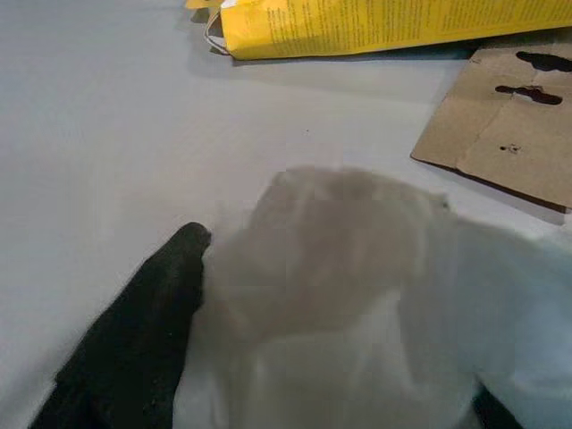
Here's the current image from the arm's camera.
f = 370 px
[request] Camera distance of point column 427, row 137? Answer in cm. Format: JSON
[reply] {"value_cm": 12.8}
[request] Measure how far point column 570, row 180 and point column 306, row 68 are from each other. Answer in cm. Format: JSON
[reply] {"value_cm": 10.8}
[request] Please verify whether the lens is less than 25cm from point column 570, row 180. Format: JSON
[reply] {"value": true}
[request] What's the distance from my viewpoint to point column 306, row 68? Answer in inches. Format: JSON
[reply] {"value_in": 6.3}
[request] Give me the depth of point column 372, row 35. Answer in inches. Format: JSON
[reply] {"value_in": 5.8}
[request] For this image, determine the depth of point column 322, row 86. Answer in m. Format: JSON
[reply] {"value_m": 0.150}
